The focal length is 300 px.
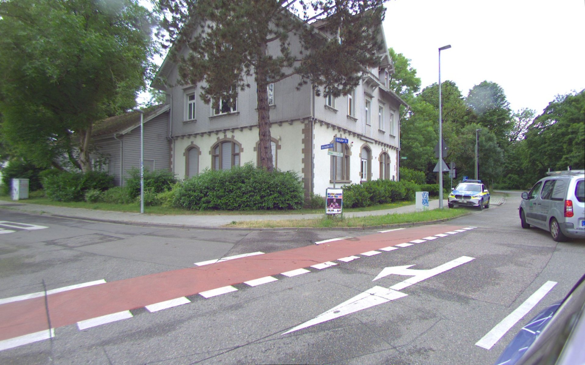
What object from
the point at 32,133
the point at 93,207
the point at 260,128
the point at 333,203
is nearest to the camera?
the point at 333,203

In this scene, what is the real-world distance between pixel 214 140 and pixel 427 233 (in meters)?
15.6

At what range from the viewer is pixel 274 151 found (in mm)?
17944

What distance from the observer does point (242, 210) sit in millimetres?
13279

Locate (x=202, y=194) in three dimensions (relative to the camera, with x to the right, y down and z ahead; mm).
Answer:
(-3853, 655, 13576)

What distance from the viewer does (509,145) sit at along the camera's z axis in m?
62.2

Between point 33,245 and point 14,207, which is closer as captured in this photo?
point 33,245

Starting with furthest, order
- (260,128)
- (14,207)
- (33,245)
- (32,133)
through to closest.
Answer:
(32,133), (14,207), (260,128), (33,245)

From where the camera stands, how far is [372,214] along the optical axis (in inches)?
493

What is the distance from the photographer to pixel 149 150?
22.7 metres

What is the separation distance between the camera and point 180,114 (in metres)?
22.7

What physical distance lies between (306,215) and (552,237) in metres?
7.95

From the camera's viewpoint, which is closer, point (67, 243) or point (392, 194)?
point (67, 243)

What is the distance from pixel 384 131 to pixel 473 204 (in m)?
9.88

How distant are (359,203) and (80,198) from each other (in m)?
18.0

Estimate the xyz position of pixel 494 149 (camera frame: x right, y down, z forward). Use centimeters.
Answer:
(3175, -444, 4653)

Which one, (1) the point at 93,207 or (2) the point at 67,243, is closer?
(2) the point at 67,243

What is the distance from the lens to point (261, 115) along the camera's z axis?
1444 centimetres

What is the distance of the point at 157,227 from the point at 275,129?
923cm

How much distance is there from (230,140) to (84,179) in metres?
9.66

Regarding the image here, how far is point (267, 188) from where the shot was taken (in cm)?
1374

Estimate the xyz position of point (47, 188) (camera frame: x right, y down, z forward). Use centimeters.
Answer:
(-1643, 64, 2062)

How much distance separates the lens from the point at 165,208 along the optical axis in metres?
14.4
